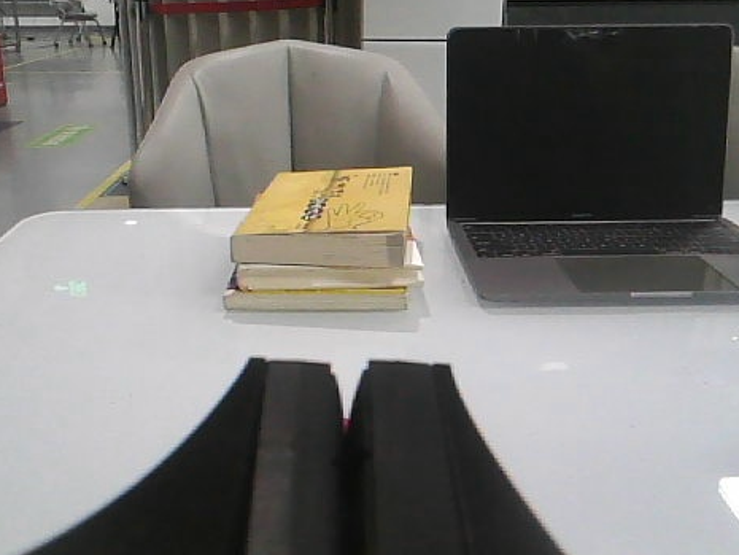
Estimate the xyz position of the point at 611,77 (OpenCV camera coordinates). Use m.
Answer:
(0.253, -0.210, 0.819)

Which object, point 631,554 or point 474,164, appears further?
point 474,164

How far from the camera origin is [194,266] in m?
0.751

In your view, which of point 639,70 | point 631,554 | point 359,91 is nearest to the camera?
point 631,554

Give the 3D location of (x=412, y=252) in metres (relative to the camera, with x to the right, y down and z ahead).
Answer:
(0.037, -0.022, 0.678)

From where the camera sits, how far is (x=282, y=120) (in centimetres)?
120.4

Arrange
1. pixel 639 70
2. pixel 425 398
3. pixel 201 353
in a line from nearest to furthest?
pixel 425 398, pixel 201 353, pixel 639 70

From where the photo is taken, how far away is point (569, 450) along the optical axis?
1.539ft

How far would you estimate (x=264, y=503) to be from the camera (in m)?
0.085

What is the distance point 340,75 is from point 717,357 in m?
0.776

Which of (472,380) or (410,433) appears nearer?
(410,433)

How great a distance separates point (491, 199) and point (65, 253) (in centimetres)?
44.8

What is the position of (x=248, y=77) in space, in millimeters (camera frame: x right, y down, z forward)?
(-184, -304, 1169)

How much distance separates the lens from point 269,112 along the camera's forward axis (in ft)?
3.906

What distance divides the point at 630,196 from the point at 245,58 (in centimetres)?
62.2

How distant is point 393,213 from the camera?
0.672m

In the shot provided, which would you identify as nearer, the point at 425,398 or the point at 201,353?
the point at 425,398

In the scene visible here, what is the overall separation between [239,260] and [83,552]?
58.1cm

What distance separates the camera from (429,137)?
1135 mm

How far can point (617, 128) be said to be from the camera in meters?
0.833

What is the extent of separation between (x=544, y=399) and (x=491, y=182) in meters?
0.367

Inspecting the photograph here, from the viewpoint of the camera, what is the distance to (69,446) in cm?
47.2
